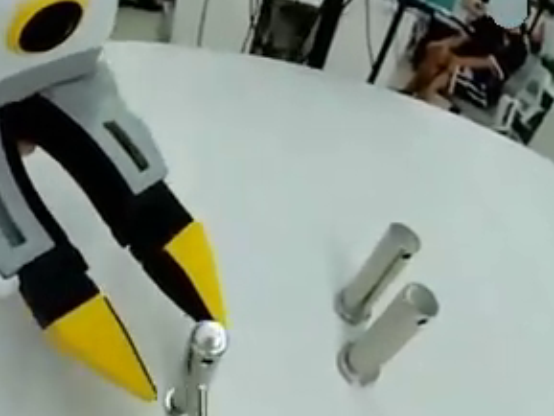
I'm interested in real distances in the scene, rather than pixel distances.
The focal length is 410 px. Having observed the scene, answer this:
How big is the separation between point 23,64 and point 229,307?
0.158 metres

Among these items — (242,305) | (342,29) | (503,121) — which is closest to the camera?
(242,305)

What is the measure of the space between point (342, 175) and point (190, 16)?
1858mm

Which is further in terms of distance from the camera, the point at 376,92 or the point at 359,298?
the point at 376,92

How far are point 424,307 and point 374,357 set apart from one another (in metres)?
0.041

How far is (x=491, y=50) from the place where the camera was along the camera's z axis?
6.744 ft

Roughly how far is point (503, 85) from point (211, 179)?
2468 millimetres

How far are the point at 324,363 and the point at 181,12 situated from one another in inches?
80.46

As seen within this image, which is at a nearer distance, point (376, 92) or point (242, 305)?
point (242, 305)

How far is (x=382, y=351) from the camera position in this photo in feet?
0.615

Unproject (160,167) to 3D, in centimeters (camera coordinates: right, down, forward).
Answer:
(-4.8, -1.8, 16.5)

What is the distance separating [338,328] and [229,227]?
0.094 metres

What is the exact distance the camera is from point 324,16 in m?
0.764

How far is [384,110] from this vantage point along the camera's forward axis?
528mm

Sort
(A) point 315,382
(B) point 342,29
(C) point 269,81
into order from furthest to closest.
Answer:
(B) point 342,29
(C) point 269,81
(A) point 315,382

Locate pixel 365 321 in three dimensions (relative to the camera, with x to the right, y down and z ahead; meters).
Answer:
(0.055, 0.066, 0.237)

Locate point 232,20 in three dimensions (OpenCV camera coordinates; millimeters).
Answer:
(-172, -967, 1917)

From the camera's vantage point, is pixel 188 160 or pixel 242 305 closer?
pixel 242 305

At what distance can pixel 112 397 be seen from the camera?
0.155 meters

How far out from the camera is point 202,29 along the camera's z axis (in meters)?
1.878

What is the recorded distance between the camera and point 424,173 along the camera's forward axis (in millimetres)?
425

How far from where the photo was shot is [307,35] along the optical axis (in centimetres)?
236.9

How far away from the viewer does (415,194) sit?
38.1 cm
